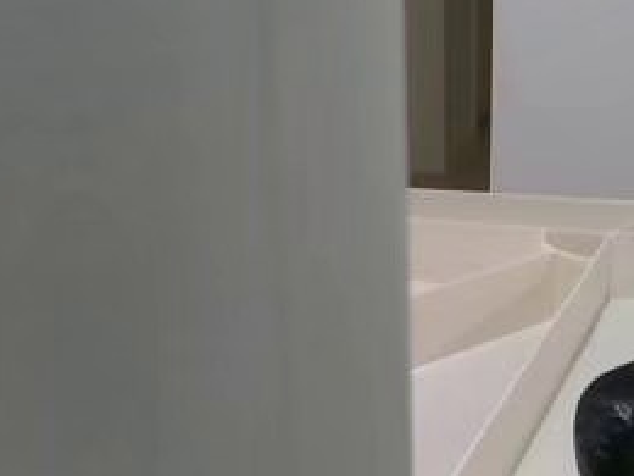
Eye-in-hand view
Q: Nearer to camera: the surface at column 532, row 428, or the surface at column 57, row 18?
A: the surface at column 57, row 18
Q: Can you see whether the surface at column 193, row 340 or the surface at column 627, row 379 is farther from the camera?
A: the surface at column 627, row 379
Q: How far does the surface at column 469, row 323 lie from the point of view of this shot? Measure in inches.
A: 19.1in
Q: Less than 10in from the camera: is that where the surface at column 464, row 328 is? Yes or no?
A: no
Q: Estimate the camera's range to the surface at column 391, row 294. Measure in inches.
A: 2.5in
